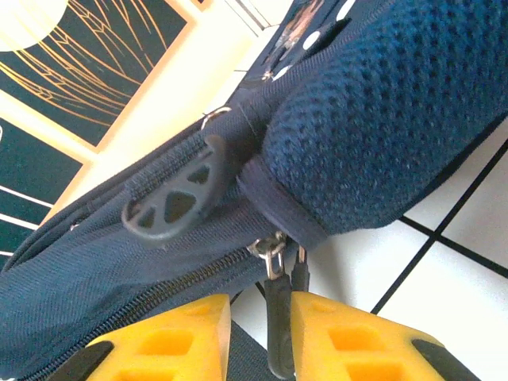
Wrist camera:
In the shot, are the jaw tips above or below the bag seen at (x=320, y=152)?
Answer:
below
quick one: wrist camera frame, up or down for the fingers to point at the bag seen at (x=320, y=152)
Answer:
up
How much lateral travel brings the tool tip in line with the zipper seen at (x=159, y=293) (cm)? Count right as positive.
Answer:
-3.1
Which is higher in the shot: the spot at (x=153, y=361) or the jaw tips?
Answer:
the jaw tips
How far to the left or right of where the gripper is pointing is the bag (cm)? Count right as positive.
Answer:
1.2
